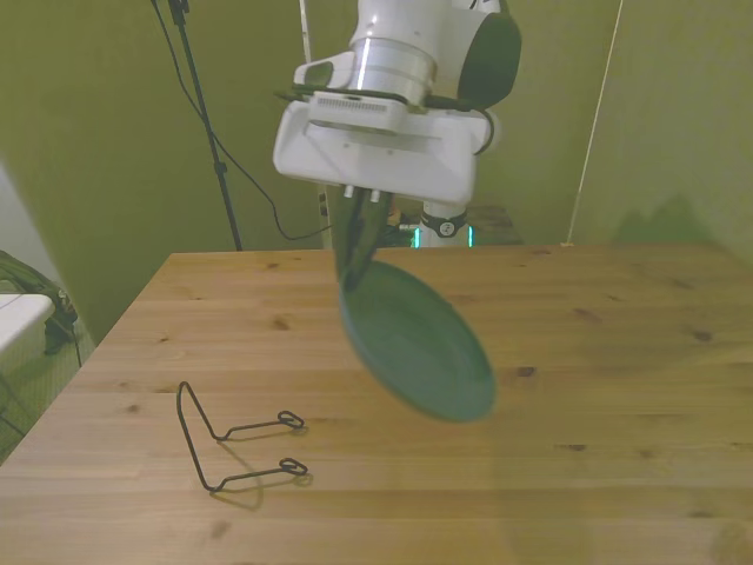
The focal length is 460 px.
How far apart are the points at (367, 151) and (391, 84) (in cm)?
6.1
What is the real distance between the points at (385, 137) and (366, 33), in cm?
8.9
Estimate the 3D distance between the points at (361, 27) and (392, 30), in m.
0.032
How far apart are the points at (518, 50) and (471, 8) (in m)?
0.154
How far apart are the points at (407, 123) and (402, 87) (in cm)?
3.0
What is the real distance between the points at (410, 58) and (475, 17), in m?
0.137
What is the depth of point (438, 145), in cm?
40.5
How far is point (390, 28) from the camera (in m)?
0.392
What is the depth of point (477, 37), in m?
0.467
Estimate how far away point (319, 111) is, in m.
0.436
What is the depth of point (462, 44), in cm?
46.9
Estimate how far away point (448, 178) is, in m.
0.398
